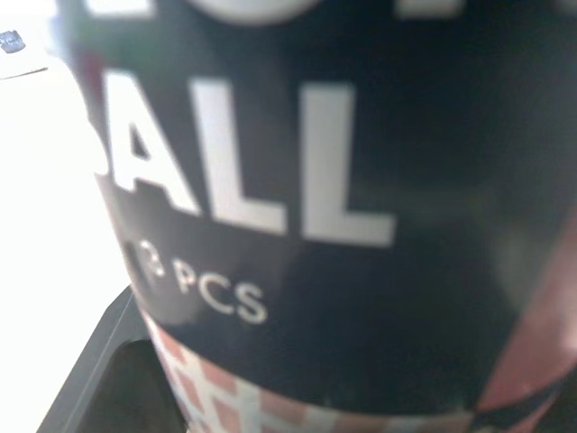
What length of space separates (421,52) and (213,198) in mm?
30

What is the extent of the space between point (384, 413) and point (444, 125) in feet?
0.167

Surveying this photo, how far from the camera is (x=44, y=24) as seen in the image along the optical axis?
0.154ft

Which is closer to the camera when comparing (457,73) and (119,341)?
(457,73)

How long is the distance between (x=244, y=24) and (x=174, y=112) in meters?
0.014

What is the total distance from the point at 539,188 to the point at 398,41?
24 millimetres

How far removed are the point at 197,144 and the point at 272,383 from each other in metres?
0.044

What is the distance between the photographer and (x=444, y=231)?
4.2 cm

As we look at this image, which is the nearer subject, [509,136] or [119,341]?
[509,136]

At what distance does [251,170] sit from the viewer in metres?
0.045

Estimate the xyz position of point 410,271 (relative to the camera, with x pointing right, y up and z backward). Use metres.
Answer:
(0.016, -0.007, -0.045)

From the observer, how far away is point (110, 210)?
0.064 metres

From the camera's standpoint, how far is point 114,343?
62mm

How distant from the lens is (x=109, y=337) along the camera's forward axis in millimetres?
63

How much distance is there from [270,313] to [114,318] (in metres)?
0.034

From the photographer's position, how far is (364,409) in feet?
0.202

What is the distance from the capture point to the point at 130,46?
43mm

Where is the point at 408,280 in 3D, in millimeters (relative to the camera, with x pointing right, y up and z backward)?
(16, -9, -46)

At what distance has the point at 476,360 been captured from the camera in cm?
5.4

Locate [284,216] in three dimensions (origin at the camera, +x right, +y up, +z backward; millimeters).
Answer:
(0, 0, -46)

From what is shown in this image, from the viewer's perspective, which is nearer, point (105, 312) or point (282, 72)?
point (282, 72)
